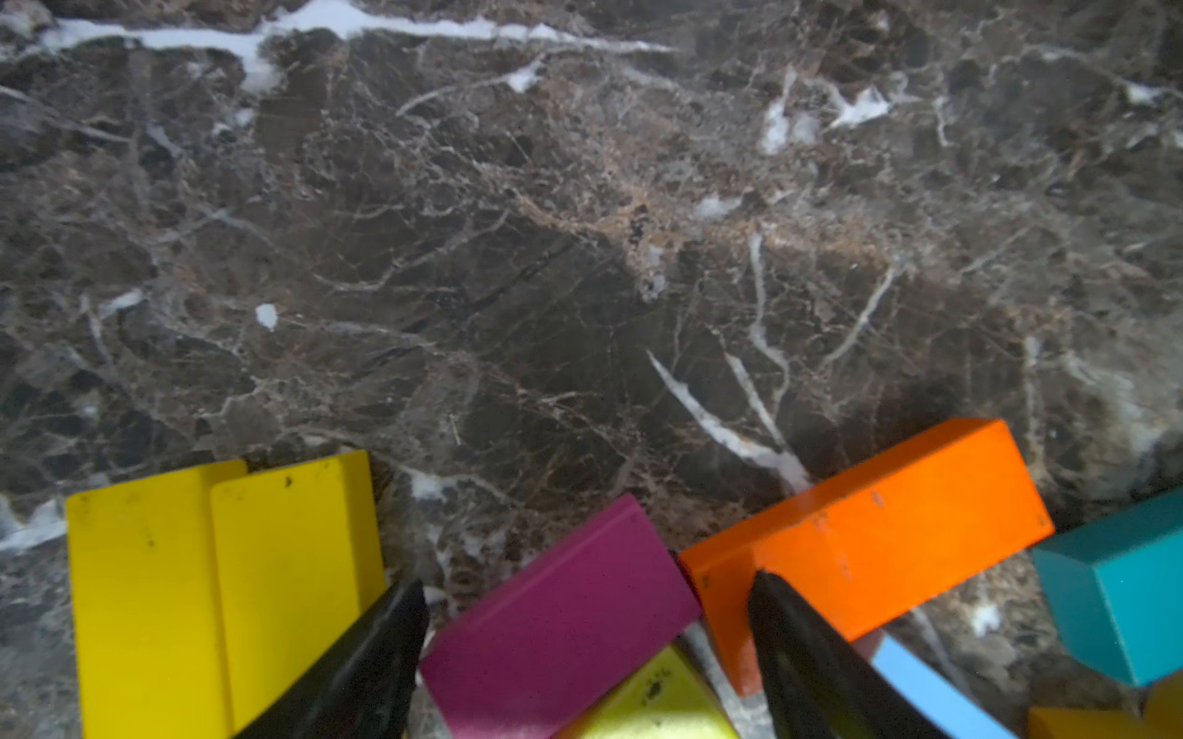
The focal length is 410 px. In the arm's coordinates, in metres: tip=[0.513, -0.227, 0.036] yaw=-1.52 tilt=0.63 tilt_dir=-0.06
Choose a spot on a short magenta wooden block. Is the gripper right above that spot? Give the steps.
Short magenta wooden block: pixel (556, 621)
Where the gripper would land: (581, 592)
Offset right in the picture ≈ -0.005 m
Offset up in the picture ≈ -0.006 m
Picture right, in the arm's axes = (cos(yaw), sin(yaw)) = (cos(-1.52), sin(-1.52)) = (0.051, -0.999)
Picture up, in the arm's axes = (-sin(yaw), cos(yaw)) = (0.999, 0.051)
Move = offset right * picture right + offset up * picture up = -0.005 * (0.051, -0.999) + (-0.006) * (0.999, 0.051) = (-0.006, 0.005) m
New position = tip + move = (0.513, -0.227) + (-0.006, 0.005) = (0.507, -0.222) m
Distance to move = sqrt((-0.006)^2 + 0.005^2) = 0.008 m
Lined up (within 0.02 m)? 0.008 < 0.02, so yes
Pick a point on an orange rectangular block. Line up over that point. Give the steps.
Orange rectangular block: pixel (876, 530)
Where the gripper would land: (581, 592)
Offset right in the picture ≈ 0.072 m
Offset up in the picture ≈ 0.012 m
Picture right, in the arm's axes = (cos(yaw), sin(yaw)) = (cos(-1.52), sin(-1.52)) = (0.051, -0.999)
Picture up, in the arm's axes = (-sin(yaw), cos(yaw)) = (0.999, 0.051)
Move = offset right * picture right + offset up * picture up = 0.072 * (0.051, -0.999) + 0.012 * (0.999, 0.051) = (0.016, -0.071) m
New position = tip + move = (0.513, -0.227) + (0.016, -0.071) = (0.529, -0.298) m
Distance to move = sqrt(0.016^2 + (-0.071)^2) = 0.073 m
Lined up before moving (within 0.02 m)? 0.073 >= 0.02, so no
